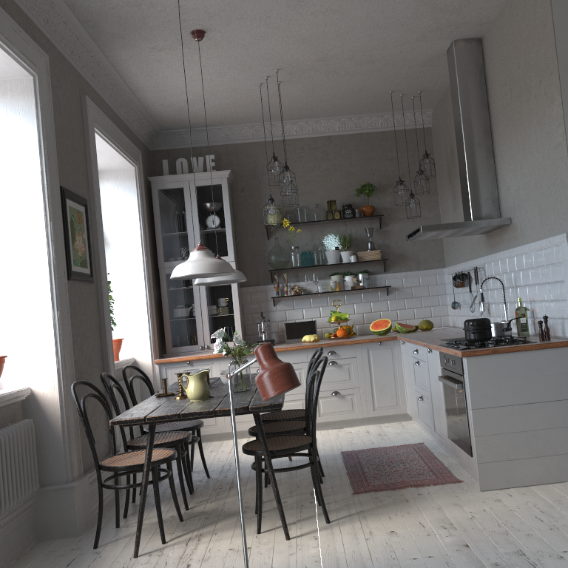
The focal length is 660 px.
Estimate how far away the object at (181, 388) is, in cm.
407.1
